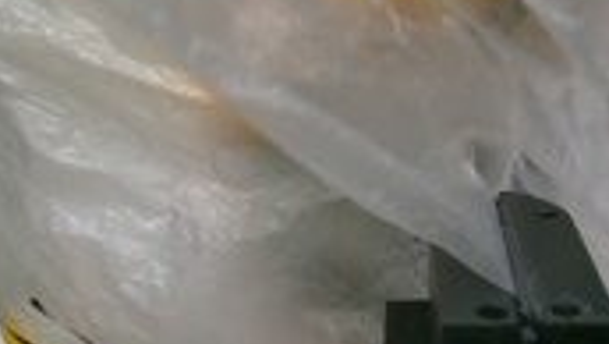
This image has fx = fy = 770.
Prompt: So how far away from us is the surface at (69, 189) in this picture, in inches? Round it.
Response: The surface at (69, 189) sits about 5 inches away.

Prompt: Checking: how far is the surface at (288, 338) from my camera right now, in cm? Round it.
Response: Around 14 centimeters.

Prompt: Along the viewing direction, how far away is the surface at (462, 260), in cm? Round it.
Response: Looks like 9 centimeters.

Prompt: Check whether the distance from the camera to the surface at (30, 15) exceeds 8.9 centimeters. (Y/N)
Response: Y

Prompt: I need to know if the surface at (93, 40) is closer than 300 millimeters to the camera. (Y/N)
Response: Y

